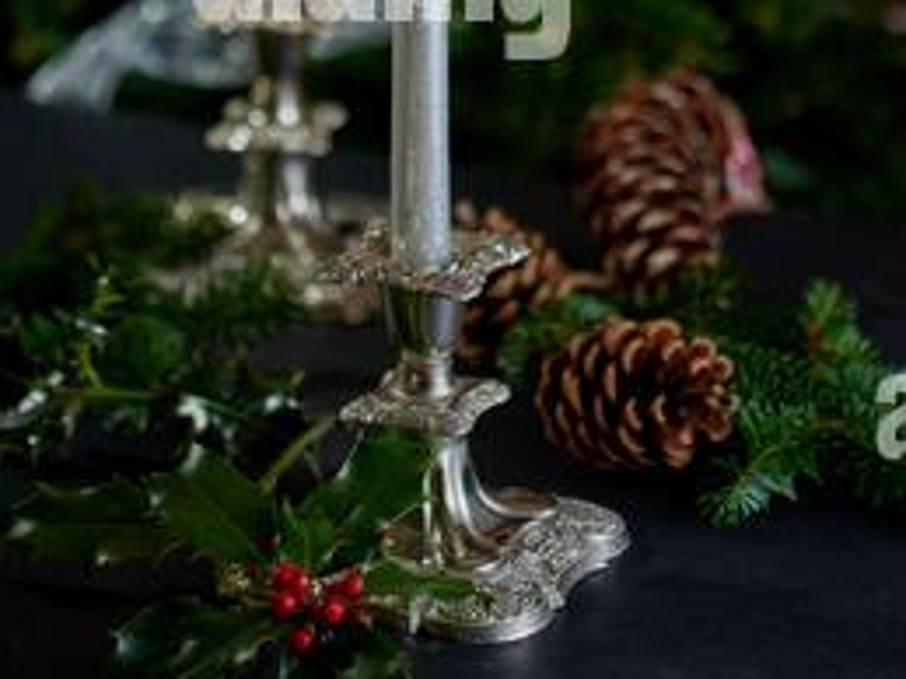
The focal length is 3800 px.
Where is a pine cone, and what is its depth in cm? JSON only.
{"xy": [662, 180], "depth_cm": 157.9}
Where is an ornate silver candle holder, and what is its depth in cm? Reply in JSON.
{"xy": [453, 495], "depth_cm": 128.5}
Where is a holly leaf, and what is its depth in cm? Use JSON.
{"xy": [92, 526], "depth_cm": 126.4}
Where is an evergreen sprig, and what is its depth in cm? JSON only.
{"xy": [260, 579], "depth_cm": 122.8}
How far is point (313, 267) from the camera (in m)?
1.58
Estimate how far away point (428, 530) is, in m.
1.28
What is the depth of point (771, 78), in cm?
221.9
